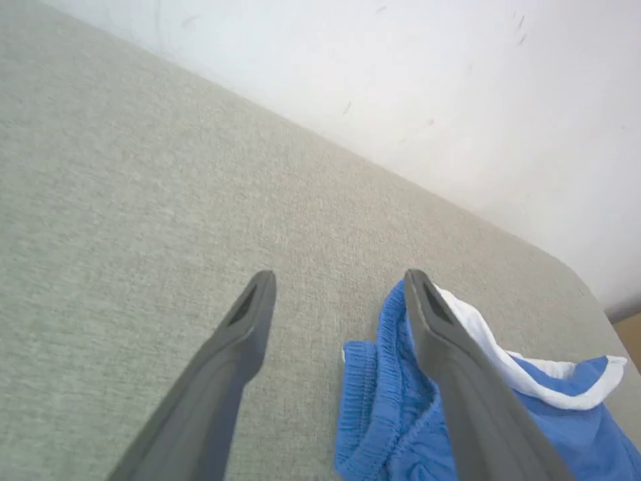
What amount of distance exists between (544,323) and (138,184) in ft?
1.34

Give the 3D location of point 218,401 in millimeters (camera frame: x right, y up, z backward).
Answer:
(-20, -31, -66)

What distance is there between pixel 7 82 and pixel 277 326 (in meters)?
0.23

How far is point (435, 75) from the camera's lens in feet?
1.45

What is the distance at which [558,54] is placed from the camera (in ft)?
1.32

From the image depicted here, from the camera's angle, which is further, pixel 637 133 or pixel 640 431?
pixel 637 133

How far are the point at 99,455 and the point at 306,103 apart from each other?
461mm

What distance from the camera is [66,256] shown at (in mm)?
165

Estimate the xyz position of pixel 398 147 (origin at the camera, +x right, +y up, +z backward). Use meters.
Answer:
(0.130, 0.154, -0.533)

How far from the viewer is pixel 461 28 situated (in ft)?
1.29

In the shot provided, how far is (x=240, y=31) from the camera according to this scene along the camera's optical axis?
0.42m

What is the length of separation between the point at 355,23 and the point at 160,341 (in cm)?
41.8

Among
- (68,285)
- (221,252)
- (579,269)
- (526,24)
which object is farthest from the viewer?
(579,269)

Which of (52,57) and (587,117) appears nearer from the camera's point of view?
(52,57)

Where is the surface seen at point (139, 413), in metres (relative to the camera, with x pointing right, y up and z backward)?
(-0.075, -0.072, -0.144)

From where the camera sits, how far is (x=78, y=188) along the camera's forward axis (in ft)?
0.62

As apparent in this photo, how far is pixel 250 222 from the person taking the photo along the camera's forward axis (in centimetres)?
23.0

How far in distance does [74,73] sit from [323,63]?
0.29m

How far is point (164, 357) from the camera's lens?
0.519 feet

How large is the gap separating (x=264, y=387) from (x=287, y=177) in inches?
6.73

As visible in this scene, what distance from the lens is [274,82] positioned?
467mm

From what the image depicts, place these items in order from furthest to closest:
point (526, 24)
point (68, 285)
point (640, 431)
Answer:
point (526, 24) > point (640, 431) > point (68, 285)

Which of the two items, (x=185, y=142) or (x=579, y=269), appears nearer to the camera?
(x=185, y=142)
